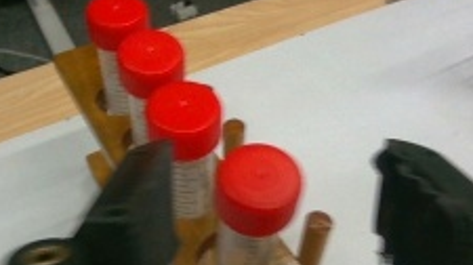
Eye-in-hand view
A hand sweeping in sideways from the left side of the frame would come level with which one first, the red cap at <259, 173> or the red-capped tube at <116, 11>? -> The red-capped tube
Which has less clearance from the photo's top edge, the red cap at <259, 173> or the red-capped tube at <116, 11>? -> The red-capped tube
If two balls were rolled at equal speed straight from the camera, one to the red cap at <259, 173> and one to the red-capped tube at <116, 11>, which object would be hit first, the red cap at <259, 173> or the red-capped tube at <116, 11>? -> The red cap
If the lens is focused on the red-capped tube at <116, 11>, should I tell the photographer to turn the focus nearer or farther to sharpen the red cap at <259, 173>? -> Nearer
